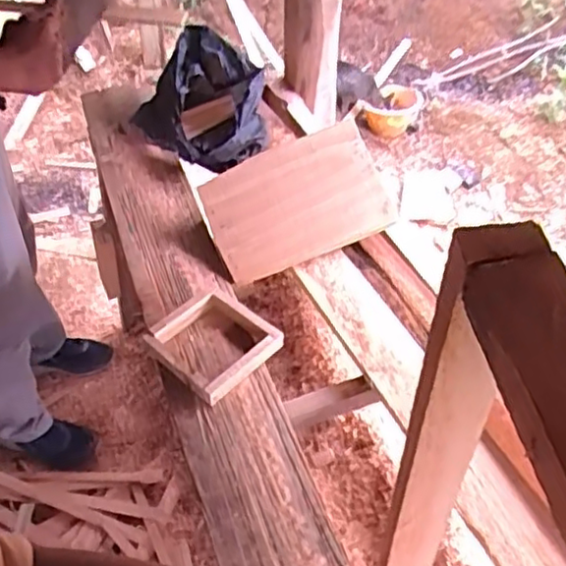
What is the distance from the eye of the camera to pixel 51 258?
6.661ft

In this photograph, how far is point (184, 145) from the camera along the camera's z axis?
124.0 cm

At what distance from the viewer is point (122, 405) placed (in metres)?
1.674

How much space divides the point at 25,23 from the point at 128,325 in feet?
3.056

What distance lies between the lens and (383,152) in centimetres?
278.8

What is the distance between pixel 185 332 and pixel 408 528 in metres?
0.578

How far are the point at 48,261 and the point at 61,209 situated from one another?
0.234 m

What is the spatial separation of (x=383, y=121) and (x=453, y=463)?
2.450 m

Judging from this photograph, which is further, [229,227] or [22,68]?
[229,227]

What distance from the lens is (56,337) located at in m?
1.677

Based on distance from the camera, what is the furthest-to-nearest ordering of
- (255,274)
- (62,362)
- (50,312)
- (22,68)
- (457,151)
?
(457,151) > (62,362) > (50,312) > (255,274) > (22,68)

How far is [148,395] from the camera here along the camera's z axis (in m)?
1.668

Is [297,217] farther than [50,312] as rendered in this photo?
No

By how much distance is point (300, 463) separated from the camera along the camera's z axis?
0.894 m

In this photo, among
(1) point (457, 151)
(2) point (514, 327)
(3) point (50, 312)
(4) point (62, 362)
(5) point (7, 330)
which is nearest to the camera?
(2) point (514, 327)

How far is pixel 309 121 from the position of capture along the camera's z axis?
1.498m

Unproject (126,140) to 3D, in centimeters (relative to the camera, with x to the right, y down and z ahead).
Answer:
(-29.1, -26.2, 126.9)

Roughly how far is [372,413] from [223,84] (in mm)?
672

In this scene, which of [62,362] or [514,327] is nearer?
[514,327]

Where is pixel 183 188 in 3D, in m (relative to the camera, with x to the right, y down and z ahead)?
(-0.180, -0.168, 1.233)

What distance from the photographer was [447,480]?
1.585 ft

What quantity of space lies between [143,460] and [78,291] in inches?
25.09

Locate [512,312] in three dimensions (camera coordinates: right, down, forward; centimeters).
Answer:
(10.0, 1.4, 31.2)
